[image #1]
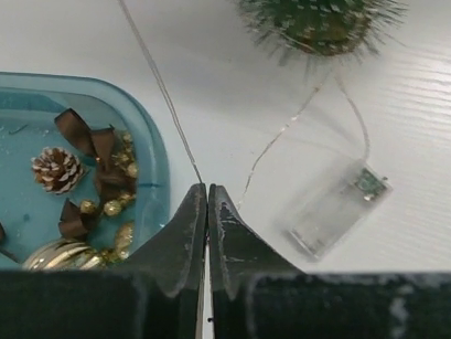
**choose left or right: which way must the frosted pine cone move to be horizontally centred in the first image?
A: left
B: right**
B

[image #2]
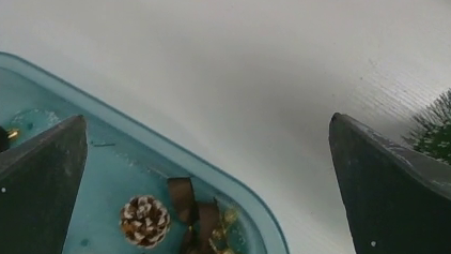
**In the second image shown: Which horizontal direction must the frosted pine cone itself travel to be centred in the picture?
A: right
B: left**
A

